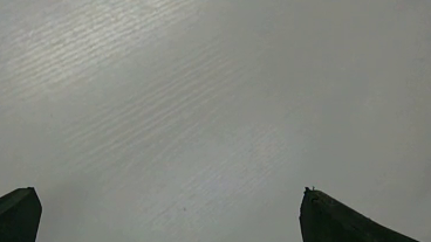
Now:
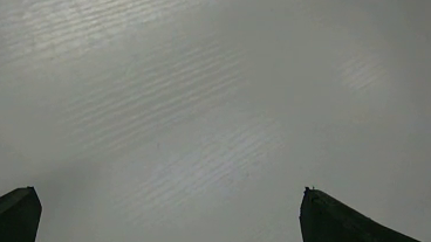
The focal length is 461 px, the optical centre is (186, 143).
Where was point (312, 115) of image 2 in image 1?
[245, 142]
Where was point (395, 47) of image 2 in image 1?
[326, 64]
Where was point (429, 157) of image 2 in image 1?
[381, 164]
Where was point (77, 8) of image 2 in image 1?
out of view
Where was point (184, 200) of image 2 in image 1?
out of view
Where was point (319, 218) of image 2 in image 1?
on the gripper
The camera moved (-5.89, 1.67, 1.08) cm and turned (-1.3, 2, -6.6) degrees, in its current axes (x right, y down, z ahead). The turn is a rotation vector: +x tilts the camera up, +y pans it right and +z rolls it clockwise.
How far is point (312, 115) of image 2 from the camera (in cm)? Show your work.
Match in image 1: (245, 142)
Lens distortion: small
With the camera's turn undone = (245, 142) rotated by (1.3, -2, 6.6) degrees = (229, 137)
Parallax in x = 229 − 312 = -83 px
Pixels from centre = 229 − 186 = 43 px
Depth = (focal length × move right − pixels from centre × move ahead) / parallax = (461 × (-5.89) − 43 × 1.08) / (-83) = (-2715.29 − 46.44) / (-83) = -2761.73 / (-83) = 33.3 cm
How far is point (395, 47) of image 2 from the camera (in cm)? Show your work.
Match in image 1: (326, 64)
Lens distortion: small
With the camera's turn undone = (326, 64) rotated by (1.3, -2, 6.6) degrees = (318, 70)
Parallax in x = 318 − 395 = -77 px
Pixels from centre = 318 − 186 = 132 px
Depth = (focal length × move right − pixels from centre × move ahead) / parallax = (461 × (-5.89) − 132 × 1.08) / (-77) = (-2715.29 − 142.56) / (-77) = -2857.85 / (-77) = 37.1 cm
